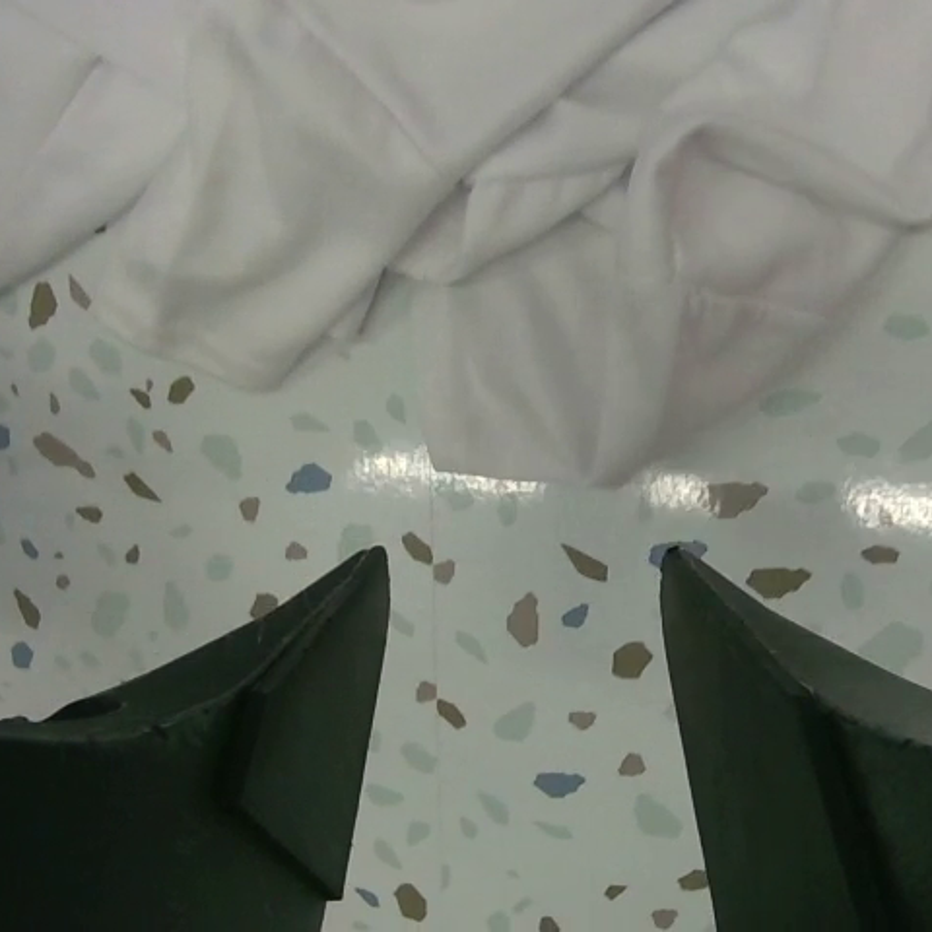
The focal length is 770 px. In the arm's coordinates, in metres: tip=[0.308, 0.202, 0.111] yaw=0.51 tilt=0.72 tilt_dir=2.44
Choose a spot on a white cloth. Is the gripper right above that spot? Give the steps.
White cloth: at (387, 146)
Where the gripper would land: (621, 468)
Offset right in the image ~ -0.058 m
Offset up in the image ~ 0.093 m
Image right, in the arm's axes = (cos(yaw), sin(yaw)) = (cos(0.51), sin(0.51)) = (0.873, 0.488)
Image up, in the arm's axes = (-sin(yaw), cos(yaw)) = (-0.488, 0.873)
Move = offset right * image right + offset up * image up = -0.058 * (0.873, 0.488) + 0.093 * (-0.488, 0.873) = (-0.096, 0.053) m
New position = tip + move = (0.308, 0.202) + (-0.096, 0.053) = (0.212, 0.255) m
Length of the move = sqrt((-0.096)**2 + 0.053**2) = 0.110 m
Lined up (within 0.02 m)? 0.110 >= 0.02, so no
